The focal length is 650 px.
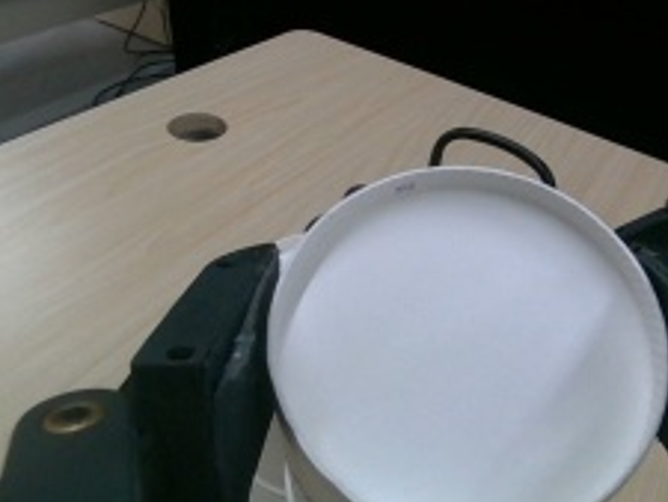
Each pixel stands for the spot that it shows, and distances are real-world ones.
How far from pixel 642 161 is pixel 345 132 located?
0.276 metres

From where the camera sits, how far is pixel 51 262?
0.418m

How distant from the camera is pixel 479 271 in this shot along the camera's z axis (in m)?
0.086

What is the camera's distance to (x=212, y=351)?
0.238ft

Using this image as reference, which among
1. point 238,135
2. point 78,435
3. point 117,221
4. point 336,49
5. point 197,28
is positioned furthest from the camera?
point 197,28

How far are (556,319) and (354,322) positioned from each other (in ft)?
0.087

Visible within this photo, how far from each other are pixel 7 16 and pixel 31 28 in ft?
0.214

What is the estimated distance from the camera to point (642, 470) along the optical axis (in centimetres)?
32.2

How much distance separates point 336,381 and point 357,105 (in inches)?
21.67

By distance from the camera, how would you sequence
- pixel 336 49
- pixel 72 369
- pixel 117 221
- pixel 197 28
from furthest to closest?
pixel 197 28 > pixel 336 49 > pixel 117 221 > pixel 72 369

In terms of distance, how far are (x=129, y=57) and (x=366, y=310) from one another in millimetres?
2141

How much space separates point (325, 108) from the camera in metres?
0.601

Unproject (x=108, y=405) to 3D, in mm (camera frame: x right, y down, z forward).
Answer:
(-24, 16, 70)

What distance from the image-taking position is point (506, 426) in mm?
78

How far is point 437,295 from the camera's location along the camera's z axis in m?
0.085

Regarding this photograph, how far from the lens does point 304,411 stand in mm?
80

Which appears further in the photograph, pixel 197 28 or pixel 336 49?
pixel 197 28

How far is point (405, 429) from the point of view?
79 mm

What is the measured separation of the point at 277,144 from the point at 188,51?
1057mm

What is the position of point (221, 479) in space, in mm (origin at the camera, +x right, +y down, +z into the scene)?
(-12, 26, 73)

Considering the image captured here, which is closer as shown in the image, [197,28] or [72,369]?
[72,369]

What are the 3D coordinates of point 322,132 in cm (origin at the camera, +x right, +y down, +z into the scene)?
(-0.9, -10.4, 56.9)

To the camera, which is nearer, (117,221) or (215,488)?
(215,488)
